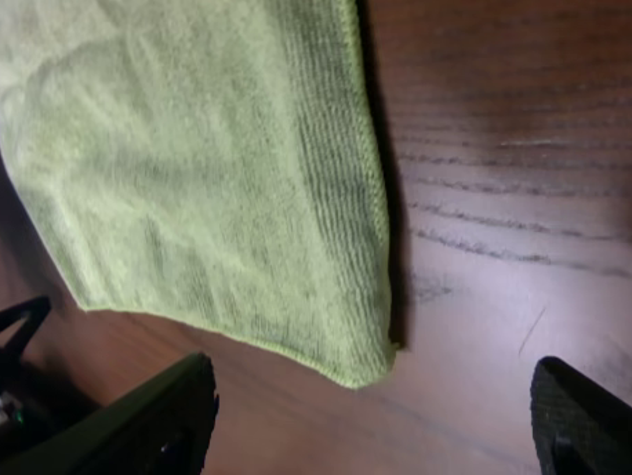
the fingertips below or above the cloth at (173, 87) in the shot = Below.
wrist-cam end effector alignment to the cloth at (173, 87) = Left 82 millimetres, up 46 millimetres.
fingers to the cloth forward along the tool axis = 119 millimetres.
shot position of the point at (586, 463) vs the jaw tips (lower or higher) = Lower.
